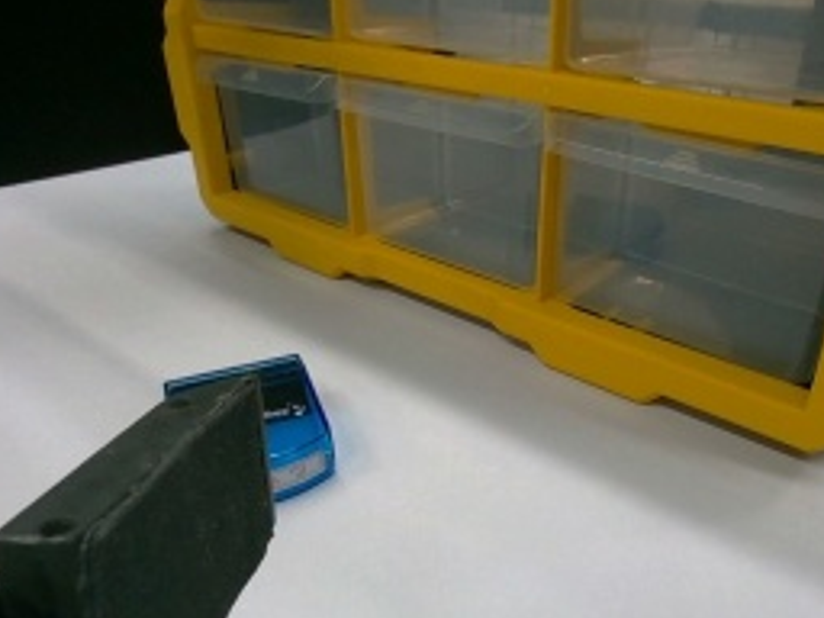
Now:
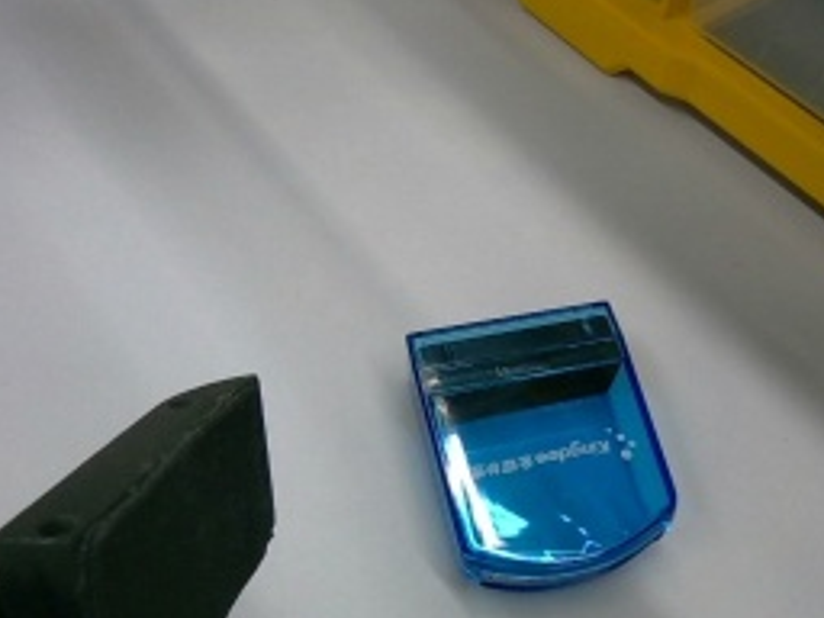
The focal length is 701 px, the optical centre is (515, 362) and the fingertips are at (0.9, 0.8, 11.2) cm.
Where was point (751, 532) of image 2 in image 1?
[402, 463]
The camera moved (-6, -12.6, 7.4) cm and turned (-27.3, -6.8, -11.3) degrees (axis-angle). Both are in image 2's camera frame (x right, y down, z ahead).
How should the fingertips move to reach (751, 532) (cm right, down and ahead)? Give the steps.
In image 1: (402, 463)
Lens distortion: small
Corrected for the turn = (402, 463) rotated by (27.3, 6.8, 11.3) degrees = (500, 105)
Shift in y = 105 − 532 = -427 px
Pixels from centre = 105 − 362 = -257 px
Depth = (focal length × move down − pixels from centre × move ahead) ÷ shift = (701 × (-12.6) − (-257) × 7.4) ÷ (-427) = (-8832.6 − (-1901.8)) ÷ (-427) = -6930.8 ÷ (-427) = 16.2 cm
Right of the camera = (x − centre x) × depth ÷ focal length = (751 − 515) × 16.2 ÷ 701 = 5.5 cm
Down from the camera = (y − centre y) × depth ÷ focal length = (532 − 362) × 16.2 ÷ 701 = 3.9 cm
Offset = (right, down, depth) − fingertips = (5.5, 3.9, 16.2) − (0.9, 0.8, 11.2) = (4.6, 3.1, 5.0) cm
Between the fingers? no
